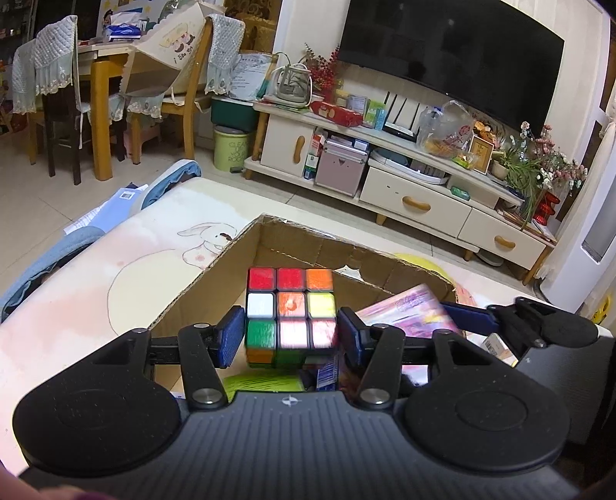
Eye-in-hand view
### What distance is the point at (141, 164) from the camera at, in centimeters? Leave out the unit.
153.8

### How far would I have to move to get from the point at (492, 218) to the point at (129, 260) in a straight line, in centimeters? Leave out the unit.
136.2

### How far are the point at (312, 89) and the point at (263, 333) from each other, in centimeters? Leave out the unit.
146.2

### Which is closer: the point at (129, 260), the point at (263, 333)?
point at (263, 333)

### The point at (203, 40) closer than 80 cm to the lens?
No

### Let me check the distance from the point at (203, 40) to the point at (475, 114). [centimeters] Leave out the unit.
140.5

### How far does the camera sit from the point at (492, 218), in centimeters? Leave out the unit.
108.4

### From the camera, how far is the point at (475, 114), in centimeters? Leave out the unit.
116.1

